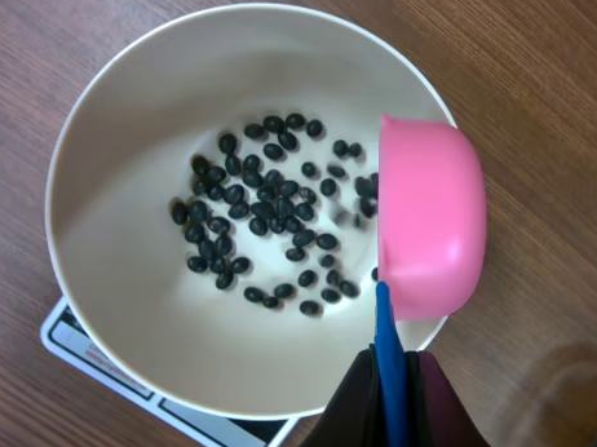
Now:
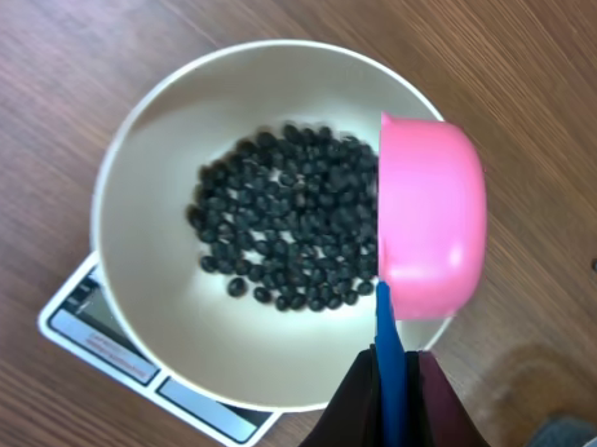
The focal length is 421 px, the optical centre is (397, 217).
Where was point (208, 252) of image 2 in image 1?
[196, 252]
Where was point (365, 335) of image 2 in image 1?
[365, 335]
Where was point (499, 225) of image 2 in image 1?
[523, 209]
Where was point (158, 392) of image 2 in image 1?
[161, 406]
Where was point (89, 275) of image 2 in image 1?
hidden
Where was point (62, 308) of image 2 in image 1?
[61, 319]
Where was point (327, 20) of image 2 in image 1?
[314, 4]
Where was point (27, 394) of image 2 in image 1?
[38, 411]
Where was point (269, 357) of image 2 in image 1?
[259, 361]
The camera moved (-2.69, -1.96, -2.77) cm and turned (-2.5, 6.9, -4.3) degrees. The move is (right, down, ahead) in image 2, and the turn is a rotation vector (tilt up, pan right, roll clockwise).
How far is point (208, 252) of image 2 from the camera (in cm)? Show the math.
In image 1: (196, 252)
Lens distortion: small
Corrected for the turn = (196, 252) rotated by (2.5, -6.9, 4.3) degrees = (129, 217)
Parallax in x = 129 − 208 = -79 px
Pixels from centre = 129 − 397 = -268 px
Depth = (focal length × move right − pixels from centre × move ahead) ÷ parallax = (421 × (-2.69) − (-268) × (-2.77)) ÷ (-79) = (-1132.49 − 742.36) ÷ (-79) = -1874.85 ÷ (-79) = 23.7 cm
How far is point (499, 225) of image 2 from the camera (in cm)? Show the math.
In image 1: (523, 209)
Lens distortion: small
Corrected for the turn = (523, 209) rotated by (2.5, -6.9, 4.3) degrees = (471, 198)
Parallax in x = 471 − 499 = -28 px
Pixels from centre = 471 − 397 = 74 px
Depth = (focal length × move right − pixels from centre × move ahead) ÷ parallax = (421 × (-2.69) − 74 × (-2.77)) ÷ (-28) = (-1132.49 − (-204.98)) ÷ (-28) = -927.51 ÷ (-28) = 33.1 cm
